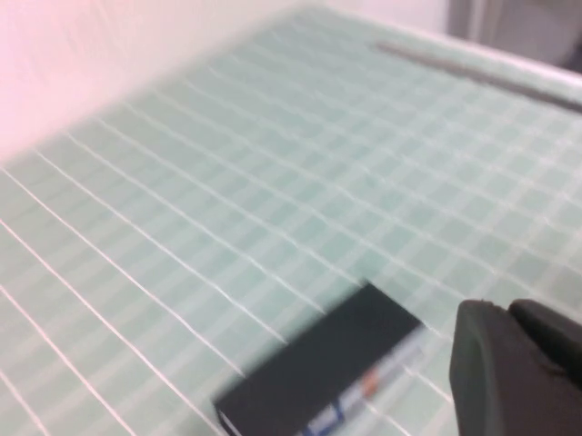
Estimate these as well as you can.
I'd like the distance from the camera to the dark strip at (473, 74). 30 inches
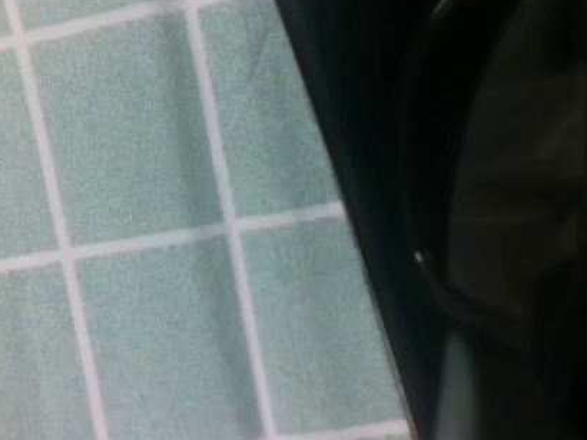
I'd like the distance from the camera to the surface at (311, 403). 8 inches
